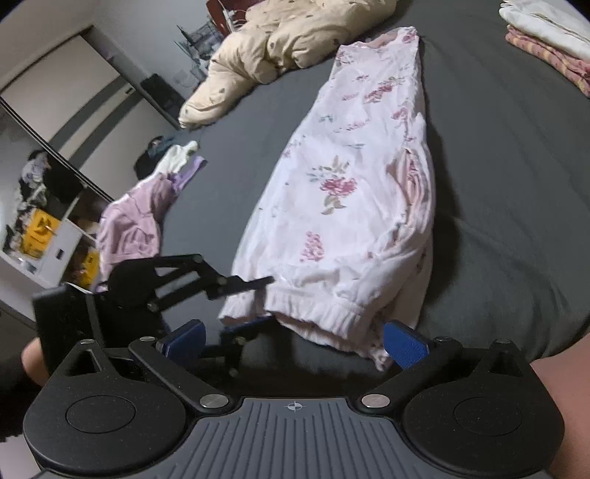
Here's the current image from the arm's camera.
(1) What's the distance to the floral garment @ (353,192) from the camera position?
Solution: ~280 millimetres
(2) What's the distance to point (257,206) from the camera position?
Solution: ~378 millimetres
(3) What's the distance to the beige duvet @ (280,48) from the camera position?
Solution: ~675 millimetres
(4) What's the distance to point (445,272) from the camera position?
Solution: ~200 millimetres
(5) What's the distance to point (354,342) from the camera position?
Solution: ~201 millimetres
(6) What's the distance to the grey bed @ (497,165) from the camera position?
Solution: ~214 millimetres
